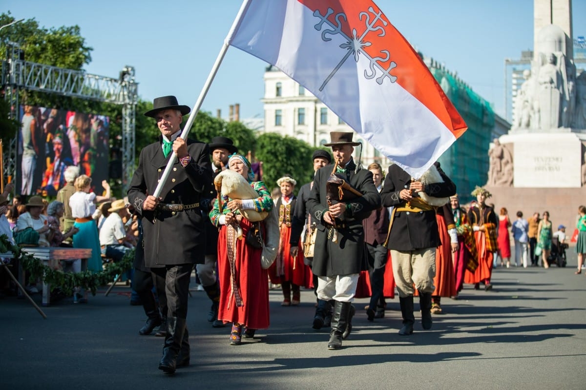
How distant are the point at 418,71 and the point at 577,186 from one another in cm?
2973

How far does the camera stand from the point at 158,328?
8.98 m

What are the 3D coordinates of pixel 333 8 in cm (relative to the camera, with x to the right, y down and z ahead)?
(36, -165, 742)

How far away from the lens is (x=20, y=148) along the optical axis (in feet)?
105

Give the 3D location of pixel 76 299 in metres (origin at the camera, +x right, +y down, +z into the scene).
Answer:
(-3.21, 1.55, 12.42)

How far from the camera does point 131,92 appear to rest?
34.8 m

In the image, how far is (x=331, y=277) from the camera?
26.9ft

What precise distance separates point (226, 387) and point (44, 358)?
196cm

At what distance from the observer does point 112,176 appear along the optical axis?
1416 inches

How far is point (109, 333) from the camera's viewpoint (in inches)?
347

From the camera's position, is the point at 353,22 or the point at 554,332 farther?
the point at 554,332

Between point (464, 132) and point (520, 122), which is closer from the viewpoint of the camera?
point (464, 132)

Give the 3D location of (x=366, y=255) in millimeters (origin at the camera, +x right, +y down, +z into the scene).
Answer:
(759, 624, 8703)

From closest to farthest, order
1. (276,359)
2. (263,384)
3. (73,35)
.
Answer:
1. (263,384)
2. (276,359)
3. (73,35)

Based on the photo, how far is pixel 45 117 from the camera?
1318 inches

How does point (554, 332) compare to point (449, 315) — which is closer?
point (554, 332)

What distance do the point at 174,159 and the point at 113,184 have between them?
4167 centimetres

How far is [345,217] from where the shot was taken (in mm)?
7984

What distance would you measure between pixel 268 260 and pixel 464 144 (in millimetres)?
65218

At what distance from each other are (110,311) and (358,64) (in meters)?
5.45

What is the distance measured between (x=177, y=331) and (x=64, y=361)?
114 centimetres

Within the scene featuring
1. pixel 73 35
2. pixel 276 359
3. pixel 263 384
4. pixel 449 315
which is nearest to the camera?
pixel 263 384

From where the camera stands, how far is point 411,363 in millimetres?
7145
